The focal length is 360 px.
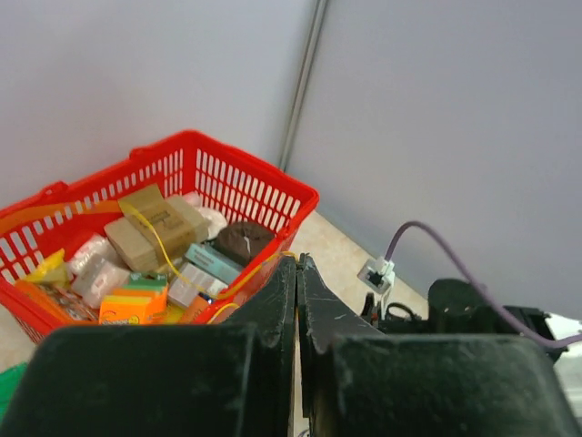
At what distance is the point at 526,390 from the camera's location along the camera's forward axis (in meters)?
0.030

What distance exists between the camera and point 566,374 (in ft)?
1.429

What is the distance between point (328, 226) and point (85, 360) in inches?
37.76

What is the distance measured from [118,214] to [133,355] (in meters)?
0.675

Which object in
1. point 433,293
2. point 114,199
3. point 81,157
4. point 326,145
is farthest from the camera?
point 326,145

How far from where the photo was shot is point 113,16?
587 millimetres

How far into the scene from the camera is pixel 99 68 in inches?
24.38

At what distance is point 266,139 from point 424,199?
0.475 metres

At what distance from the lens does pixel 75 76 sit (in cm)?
60.0

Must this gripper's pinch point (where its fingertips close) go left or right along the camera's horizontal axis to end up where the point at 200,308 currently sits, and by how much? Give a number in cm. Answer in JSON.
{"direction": "left", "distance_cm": 14.2}

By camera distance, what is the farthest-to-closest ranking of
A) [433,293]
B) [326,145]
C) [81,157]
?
[326,145] > [81,157] > [433,293]

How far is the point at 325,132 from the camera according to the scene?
3.261 feet

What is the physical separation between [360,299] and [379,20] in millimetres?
625

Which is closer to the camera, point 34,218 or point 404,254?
point 34,218

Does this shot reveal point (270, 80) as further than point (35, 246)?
Yes

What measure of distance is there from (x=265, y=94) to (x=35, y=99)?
51.3 cm

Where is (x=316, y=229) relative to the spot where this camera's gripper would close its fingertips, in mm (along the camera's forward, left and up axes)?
(811, -56, -10)

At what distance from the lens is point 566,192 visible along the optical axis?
0.646m

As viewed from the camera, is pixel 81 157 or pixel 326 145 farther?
pixel 326 145

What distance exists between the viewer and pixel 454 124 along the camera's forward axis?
746 mm

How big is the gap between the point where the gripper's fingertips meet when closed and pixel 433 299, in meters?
0.322

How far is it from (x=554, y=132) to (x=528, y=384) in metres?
0.765

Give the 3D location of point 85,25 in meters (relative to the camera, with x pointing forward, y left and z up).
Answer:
(0.568, 0.341, 0.312)

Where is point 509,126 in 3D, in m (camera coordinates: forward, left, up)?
(0.676, -0.411, 0.179)

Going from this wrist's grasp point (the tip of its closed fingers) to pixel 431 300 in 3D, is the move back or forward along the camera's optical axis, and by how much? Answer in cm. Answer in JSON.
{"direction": "forward", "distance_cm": 26.9}

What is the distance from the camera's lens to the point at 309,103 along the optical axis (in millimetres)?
997

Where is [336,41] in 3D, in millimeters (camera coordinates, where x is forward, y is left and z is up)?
(873, -102, 439)
